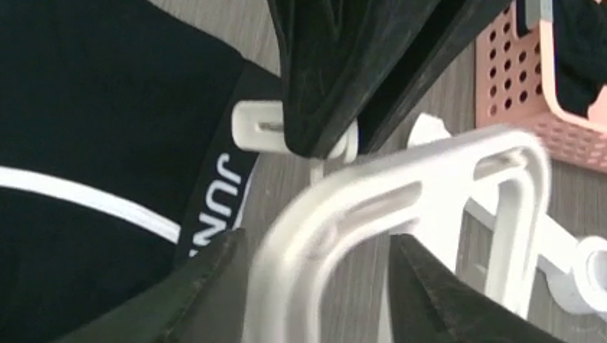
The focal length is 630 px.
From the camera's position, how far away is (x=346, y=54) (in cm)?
14.6

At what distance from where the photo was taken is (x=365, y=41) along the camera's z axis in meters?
0.137

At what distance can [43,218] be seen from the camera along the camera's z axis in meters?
0.311

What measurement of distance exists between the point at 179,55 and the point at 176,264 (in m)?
0.120

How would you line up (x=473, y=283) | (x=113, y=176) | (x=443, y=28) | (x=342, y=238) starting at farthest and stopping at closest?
(x=473, y=283)
(x=113, y=176)
(x=342, y=238)
(x=443, y=28)

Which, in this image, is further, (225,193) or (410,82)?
(225,193)

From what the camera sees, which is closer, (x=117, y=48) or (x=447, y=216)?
(x=447, y=216)

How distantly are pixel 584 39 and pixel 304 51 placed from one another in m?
0.397

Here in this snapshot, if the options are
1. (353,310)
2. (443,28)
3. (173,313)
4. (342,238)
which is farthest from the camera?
(353,310)

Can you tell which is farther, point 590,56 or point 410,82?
point 590,56

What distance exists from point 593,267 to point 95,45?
0.364 m

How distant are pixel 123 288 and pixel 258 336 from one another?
192 millimetres

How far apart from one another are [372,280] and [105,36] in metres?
0.214

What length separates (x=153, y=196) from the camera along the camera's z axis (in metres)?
0.339

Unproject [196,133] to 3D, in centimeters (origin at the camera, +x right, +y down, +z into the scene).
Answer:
(-6.0, -2.2, 35.9)

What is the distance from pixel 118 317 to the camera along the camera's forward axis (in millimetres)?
94

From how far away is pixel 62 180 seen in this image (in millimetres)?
319

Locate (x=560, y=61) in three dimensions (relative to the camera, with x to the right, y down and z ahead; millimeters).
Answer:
(192, -82, 458)

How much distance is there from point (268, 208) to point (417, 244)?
0.246 metres

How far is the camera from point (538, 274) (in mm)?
458

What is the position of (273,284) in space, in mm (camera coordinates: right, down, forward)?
(-7, 27, 150)

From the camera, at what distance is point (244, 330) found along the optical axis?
0.469 ft

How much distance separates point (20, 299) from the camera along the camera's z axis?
11.72 inches
